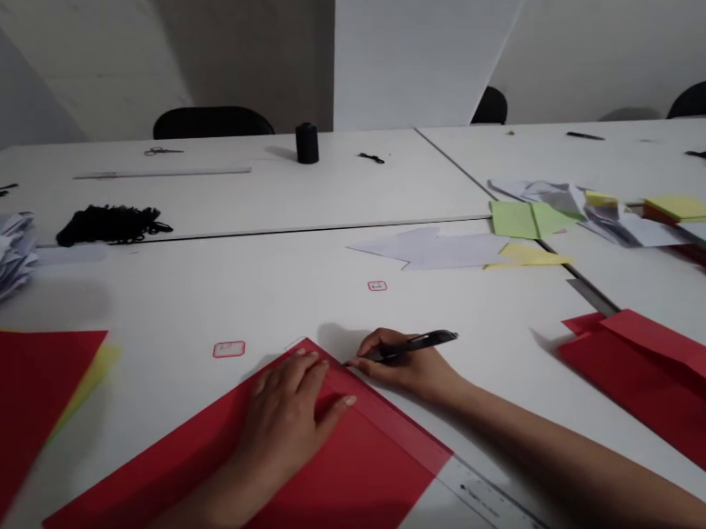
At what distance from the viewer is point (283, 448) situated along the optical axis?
241 millimetres

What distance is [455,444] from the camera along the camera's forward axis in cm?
28.8

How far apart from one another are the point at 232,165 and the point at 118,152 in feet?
1.143

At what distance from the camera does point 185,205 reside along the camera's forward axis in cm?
55.8

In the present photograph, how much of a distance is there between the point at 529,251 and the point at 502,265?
81 millimetres

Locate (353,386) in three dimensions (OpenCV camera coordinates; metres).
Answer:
(-0.001, 0.183, 0.322)

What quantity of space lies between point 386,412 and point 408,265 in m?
0.277

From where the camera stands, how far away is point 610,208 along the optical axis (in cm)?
58.1

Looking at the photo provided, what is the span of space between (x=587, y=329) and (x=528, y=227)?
0.269 meters

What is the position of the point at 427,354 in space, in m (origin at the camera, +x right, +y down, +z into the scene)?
(0.073, 0.120, 0.295)

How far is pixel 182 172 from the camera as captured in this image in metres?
0.665

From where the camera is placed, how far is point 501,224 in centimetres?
57.5

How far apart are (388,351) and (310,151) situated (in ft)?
2.149

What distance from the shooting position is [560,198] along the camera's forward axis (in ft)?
2.017

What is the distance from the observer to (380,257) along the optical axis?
0.486 metres

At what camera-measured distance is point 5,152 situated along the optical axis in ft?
2.464

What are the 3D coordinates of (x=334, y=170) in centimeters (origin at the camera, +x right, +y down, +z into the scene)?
(-4.9, -30.8, 71.2)
